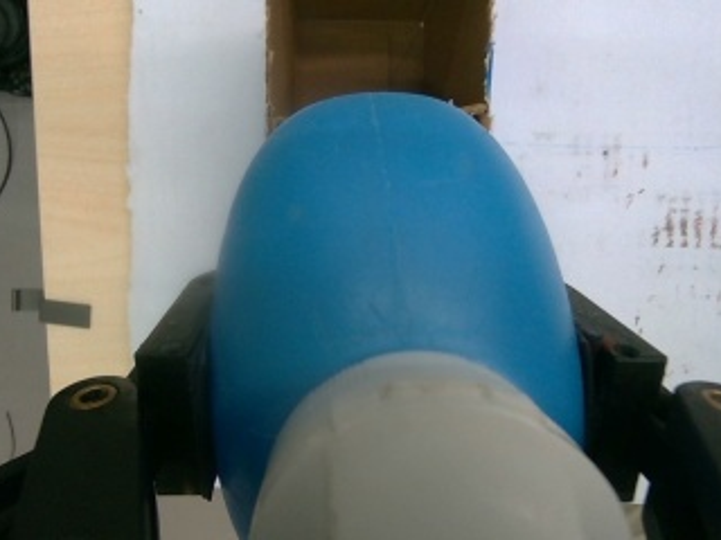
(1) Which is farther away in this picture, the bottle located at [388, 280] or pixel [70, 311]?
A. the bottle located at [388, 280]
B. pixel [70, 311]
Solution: B. pixel [70, 311]
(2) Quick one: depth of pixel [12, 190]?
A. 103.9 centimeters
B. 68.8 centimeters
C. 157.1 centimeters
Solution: A. 103.9 centimeters
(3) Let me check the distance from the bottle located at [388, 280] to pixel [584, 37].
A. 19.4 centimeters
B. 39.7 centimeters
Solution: B. 39.7 centimeters
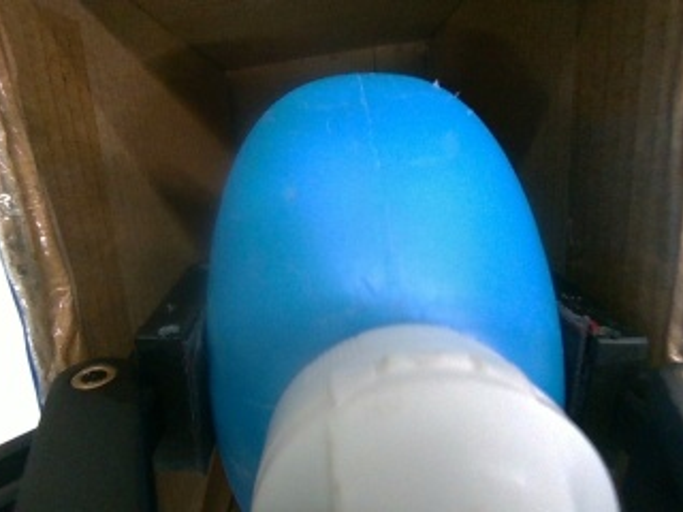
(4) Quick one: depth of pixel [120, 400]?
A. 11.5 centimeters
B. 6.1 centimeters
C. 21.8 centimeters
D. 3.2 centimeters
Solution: B. 6.1 centimeters
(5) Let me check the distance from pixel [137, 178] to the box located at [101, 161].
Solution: 1.5 centimeters
